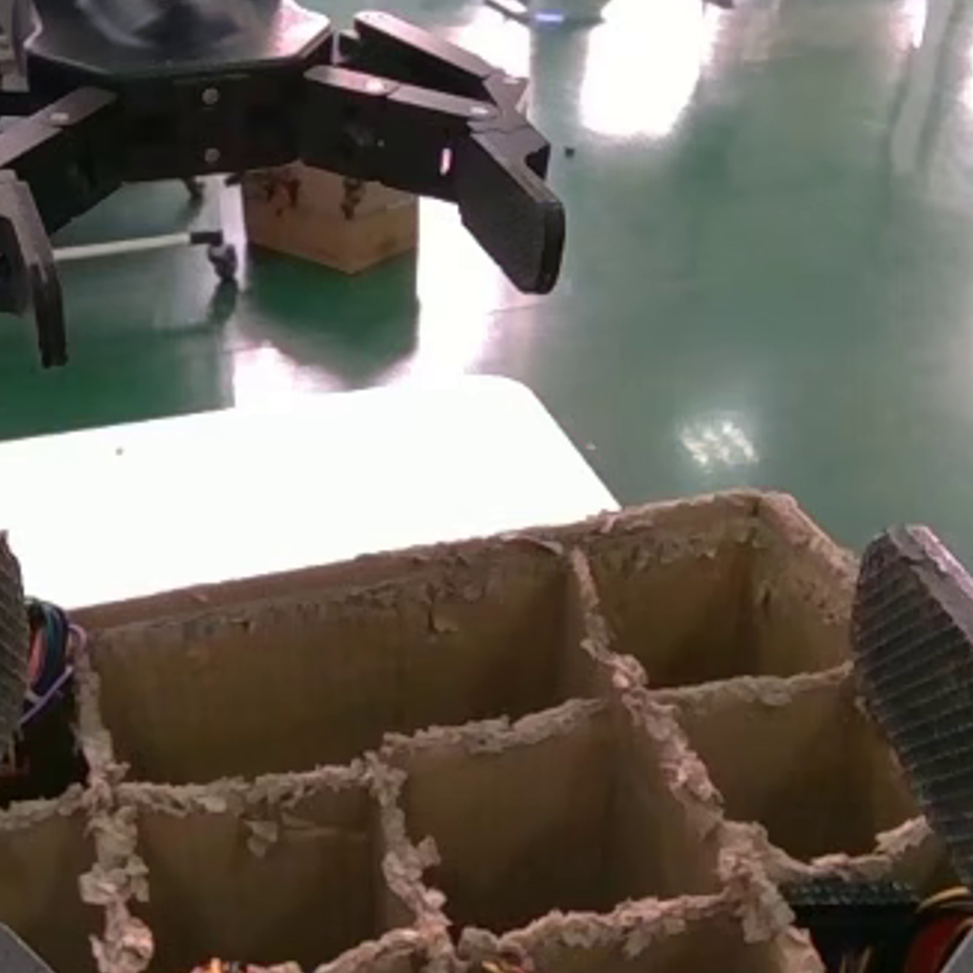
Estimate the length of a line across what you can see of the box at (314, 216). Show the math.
Actual size ≈ 46.3 cm
Endpoints: (245, 199), (416, 242)
Size in the image = sqrt((416 - 245)^2 + (242 - 199)^2) = 176 px
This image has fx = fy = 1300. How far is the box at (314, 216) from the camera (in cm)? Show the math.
Depth = focal length * actual size / size in the image = 1300 * 46.3 / 176 = 342.0 cm
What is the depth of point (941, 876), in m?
0.398
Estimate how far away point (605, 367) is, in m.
2.852
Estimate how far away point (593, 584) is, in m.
0.519
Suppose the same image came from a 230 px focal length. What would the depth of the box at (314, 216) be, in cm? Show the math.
Depth = focal length * actual size / size in the image = 230 * 46.3 / 176 = 60.5 cm
